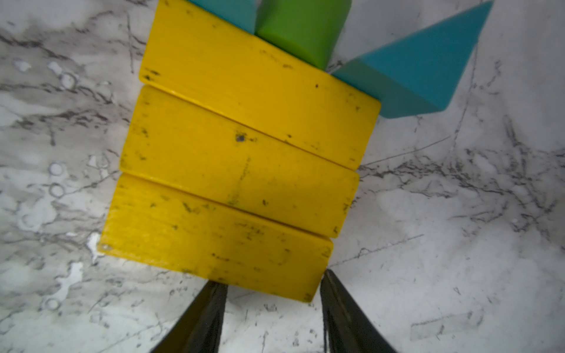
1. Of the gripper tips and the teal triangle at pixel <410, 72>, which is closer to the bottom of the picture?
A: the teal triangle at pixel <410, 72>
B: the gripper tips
B
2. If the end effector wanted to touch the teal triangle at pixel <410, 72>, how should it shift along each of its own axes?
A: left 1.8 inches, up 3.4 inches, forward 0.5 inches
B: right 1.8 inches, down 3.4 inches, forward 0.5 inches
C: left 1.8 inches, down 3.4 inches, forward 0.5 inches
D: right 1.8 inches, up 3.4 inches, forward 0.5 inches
D
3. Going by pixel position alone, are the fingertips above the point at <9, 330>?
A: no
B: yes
B
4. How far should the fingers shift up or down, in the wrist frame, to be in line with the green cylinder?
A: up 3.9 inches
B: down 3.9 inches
A
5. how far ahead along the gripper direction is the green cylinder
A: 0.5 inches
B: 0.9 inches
B
